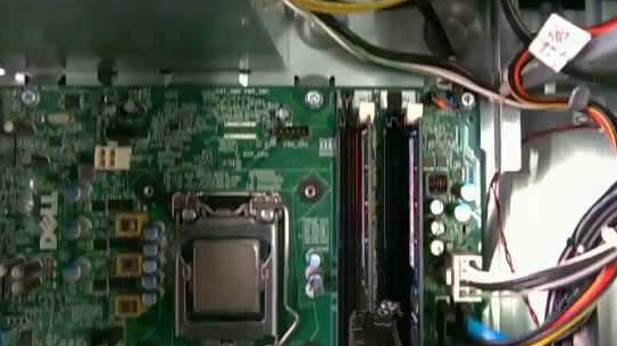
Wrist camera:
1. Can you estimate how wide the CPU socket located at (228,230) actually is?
45 mm
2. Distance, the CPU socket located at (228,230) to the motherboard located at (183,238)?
21 mm
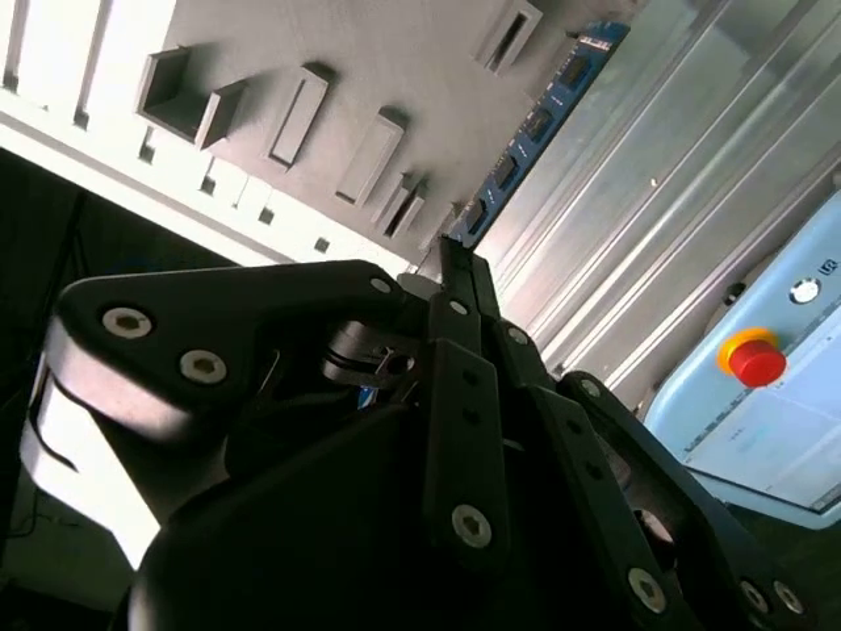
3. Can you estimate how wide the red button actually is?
29 mm
